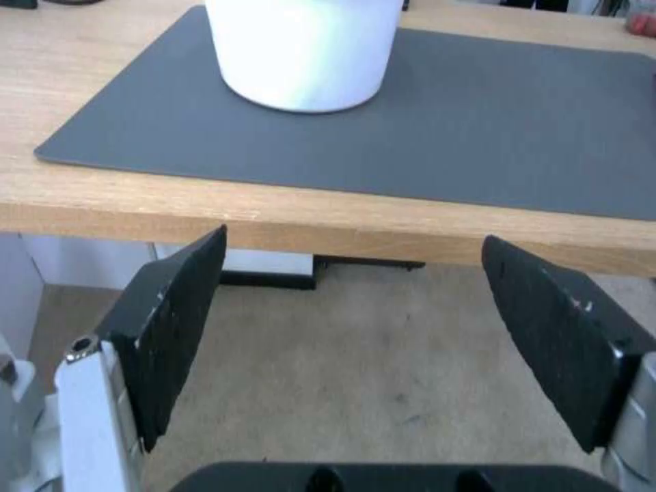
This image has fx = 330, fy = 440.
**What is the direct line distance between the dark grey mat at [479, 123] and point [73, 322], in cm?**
Just about 132.8 cm.

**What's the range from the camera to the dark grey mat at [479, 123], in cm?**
Around 35.8 cm.

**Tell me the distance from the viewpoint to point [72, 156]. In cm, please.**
About 26.2 cm from the camera.

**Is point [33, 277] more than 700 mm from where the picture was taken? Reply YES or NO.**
YES.

